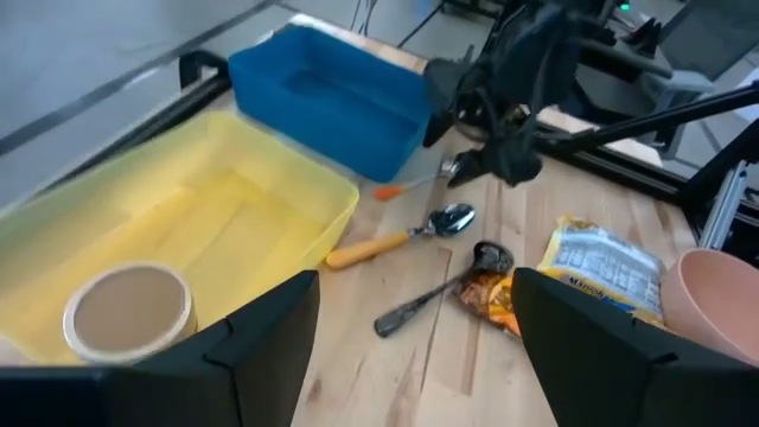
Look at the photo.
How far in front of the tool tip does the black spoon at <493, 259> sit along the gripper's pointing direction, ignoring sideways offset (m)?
0.296 m
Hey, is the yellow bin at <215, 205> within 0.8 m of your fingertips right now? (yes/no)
yes
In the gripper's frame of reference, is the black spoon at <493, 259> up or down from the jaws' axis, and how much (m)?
down 0.137 m
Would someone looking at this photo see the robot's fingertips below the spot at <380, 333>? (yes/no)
no
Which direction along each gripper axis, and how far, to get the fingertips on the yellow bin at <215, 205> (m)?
left 0.187 m / down 0.070 m / forward 0.284 m
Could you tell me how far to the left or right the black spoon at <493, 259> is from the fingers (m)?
right 0.114 m
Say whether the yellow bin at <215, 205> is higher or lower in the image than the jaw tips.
higher
